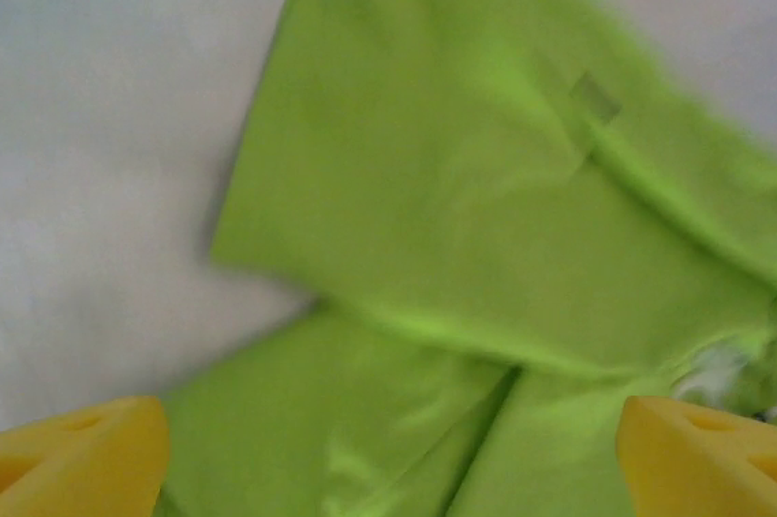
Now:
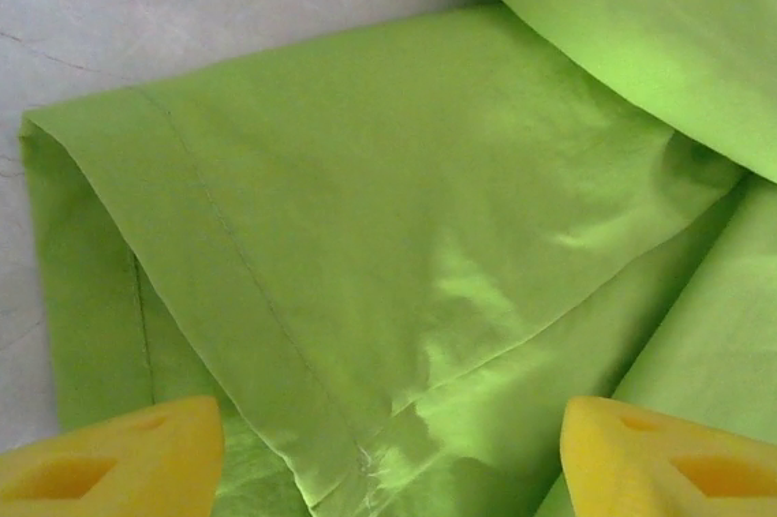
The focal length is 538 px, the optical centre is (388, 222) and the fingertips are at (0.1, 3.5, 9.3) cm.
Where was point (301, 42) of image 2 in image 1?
[235, 354]
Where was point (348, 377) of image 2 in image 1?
out of view
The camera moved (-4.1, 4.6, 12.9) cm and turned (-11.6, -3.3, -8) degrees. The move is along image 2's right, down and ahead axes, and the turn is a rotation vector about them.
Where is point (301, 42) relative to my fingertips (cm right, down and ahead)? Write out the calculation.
Same point in image 1: (235, 354)
Lens distortion: small
Without the rotation = (235, 354) rotated by (11.6, 3.3, 8) degrees = (263, 222)
Disparity in y = 222 − 42 = 180 px
Pixels from centre = 222 − 222 = 0 px
Depth = (focal length × move down − pixels from centre × move ahead) / disparity = (538 × 4.6 − 0 × 12.9) / 180 = (2474.8 − 0) / 180 = 2474.8 / 180 = 13.7 cm
Right of the camera = (x − centre x) × depth / focal length = (301 − 388) × 13.7 / 538 = -2.2 cm
Down from the camera = (y − centre y) × depth / focal length = (42 − 222) × 13.7 / 538 = -4.6 cm
Offset = (right, down, depth) − fingertips = (-2.2, -4.6, 13.7) − (0.1, 3.5, 9.3) = (-2.3, -8.1, 4.4) cm
Is that point where the fingertips would close? no
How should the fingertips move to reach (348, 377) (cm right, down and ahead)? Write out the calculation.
Same point in image 1: out of view, so can't triangulate
Depth ≈ 13.3 cm
Right of the camera = (x − centre x) × depth / focal length = (348 − 388) × 13.3 / 538 = -1.0 cm
Down from the camera = (y − centre y) × depth / focal length = (377 − 222) × 13.3 / 538 = 3.8 cm
Offset = (right, down, depth) − fingertips = (-1.0, 3.8, 13.3) − (0.1, 3.5, 9.3) = (-1.1, 0.3, 4.0) cm
Is that point where the fingertips would close? no
